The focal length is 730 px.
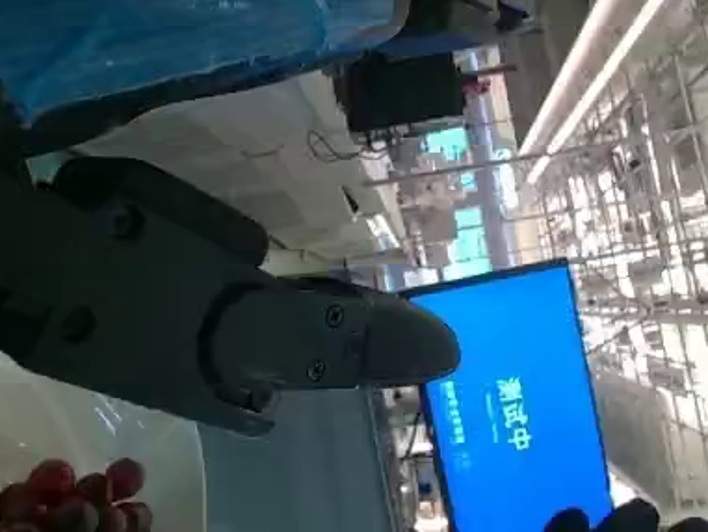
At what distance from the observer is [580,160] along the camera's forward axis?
5609mm

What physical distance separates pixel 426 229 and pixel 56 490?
5055mm

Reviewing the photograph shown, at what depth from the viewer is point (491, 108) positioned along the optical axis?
556.5 centimetres

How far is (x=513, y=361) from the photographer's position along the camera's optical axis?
129.0cm

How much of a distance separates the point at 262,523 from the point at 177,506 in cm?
79.1

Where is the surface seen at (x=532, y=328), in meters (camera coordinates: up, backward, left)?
(-0.110, -1.293, -0.320)

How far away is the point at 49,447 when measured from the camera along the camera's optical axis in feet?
1.261

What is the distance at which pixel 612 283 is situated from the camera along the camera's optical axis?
570.3 cm

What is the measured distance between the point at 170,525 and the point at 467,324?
3.039 ft

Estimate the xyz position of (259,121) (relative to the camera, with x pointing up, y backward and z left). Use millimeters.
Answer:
(367, -1852, 237)

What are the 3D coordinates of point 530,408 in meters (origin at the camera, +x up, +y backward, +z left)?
(-0.249, -1.281, -0.312)

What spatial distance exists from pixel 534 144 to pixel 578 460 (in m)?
4.669

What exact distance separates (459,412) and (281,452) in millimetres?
320

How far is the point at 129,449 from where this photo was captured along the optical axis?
0.427 metres

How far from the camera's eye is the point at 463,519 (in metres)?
1.271

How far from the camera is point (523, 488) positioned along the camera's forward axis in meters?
1.271

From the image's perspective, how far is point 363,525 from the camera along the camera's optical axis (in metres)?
1.114
